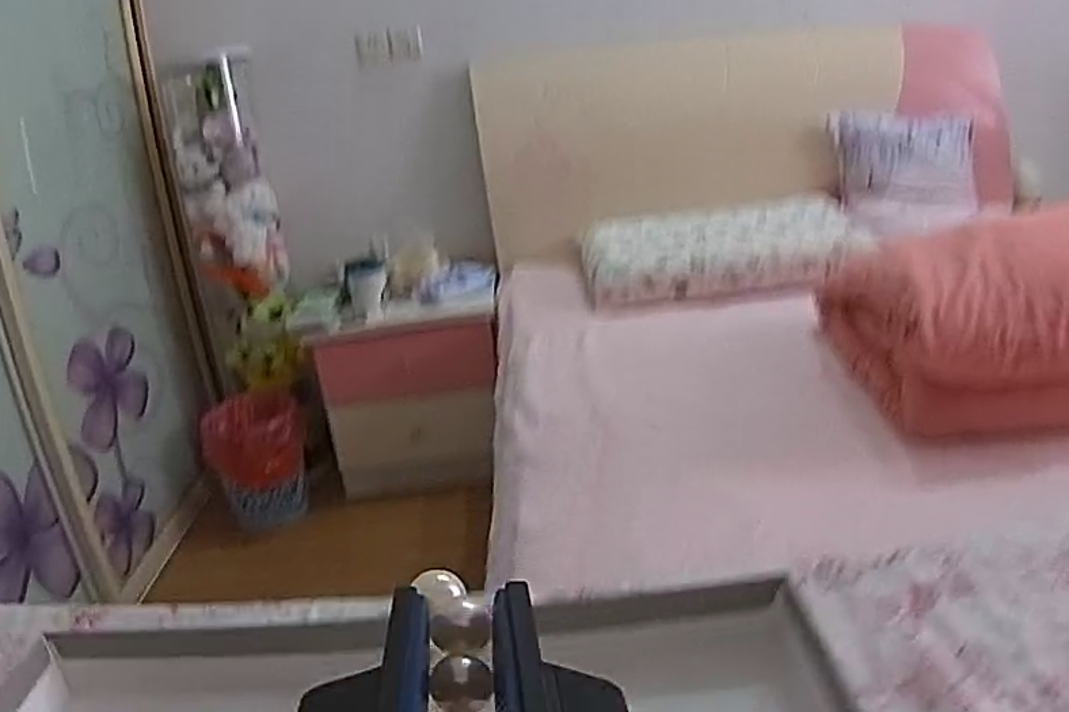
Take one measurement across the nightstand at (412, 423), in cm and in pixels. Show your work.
Real size ≈ 46.3 cm
Endpoints: (397, 306), (421, 489)
Apparent size = √((421 − 397)² + (489 − 306)²) = 185 px
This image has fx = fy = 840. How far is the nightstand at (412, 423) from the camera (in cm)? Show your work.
Depth = focal length × real size ÷ apparent size = 840 × 46.3 ÷ 185 = 210.2 cm
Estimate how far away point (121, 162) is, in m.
1.96
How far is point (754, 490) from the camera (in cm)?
101.4
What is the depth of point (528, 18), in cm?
201.0
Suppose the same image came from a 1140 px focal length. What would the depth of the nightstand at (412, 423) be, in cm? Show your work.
Depth = focal length × real size ÷ apparent size = 1140 × 46.3 ÷ 185 = 285.3 cm
